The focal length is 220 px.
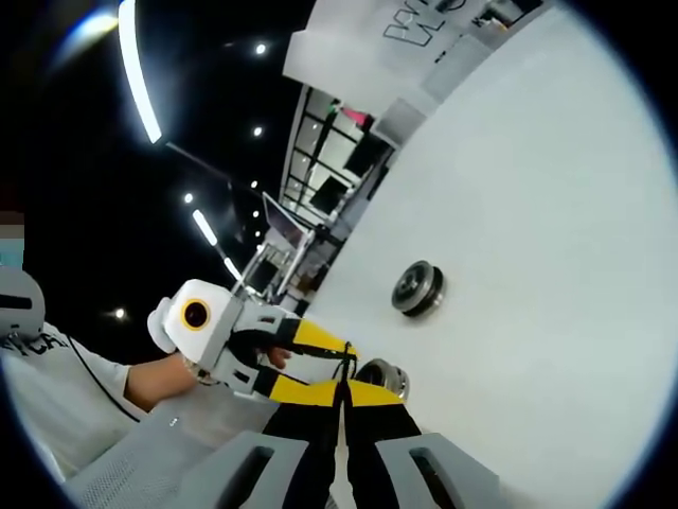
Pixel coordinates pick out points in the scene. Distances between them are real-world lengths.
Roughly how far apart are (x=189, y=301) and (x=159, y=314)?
0.162ft

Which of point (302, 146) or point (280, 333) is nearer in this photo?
point (280, 333)

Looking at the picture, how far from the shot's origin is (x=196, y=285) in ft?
0.542

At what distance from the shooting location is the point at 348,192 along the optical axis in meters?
2.880

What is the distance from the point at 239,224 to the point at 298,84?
312.1 cm

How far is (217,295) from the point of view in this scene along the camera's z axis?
0.586 feet

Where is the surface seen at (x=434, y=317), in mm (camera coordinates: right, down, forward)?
(63, 31, 140)

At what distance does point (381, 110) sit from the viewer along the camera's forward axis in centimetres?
200.1

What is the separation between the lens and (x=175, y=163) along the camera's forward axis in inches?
75.03

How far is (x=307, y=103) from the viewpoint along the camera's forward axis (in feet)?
9.334

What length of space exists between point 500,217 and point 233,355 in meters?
0.241

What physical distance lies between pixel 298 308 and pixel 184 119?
341.7 cm

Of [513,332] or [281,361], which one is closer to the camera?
[513,332]

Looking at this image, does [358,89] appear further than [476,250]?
Yes

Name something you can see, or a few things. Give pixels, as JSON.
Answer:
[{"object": "rubber ring", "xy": [346, 360]}]

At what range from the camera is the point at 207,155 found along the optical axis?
93.91 inches

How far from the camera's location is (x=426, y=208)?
10.43 inches

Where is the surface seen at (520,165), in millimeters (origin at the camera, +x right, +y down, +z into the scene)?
(143, -84, 121)
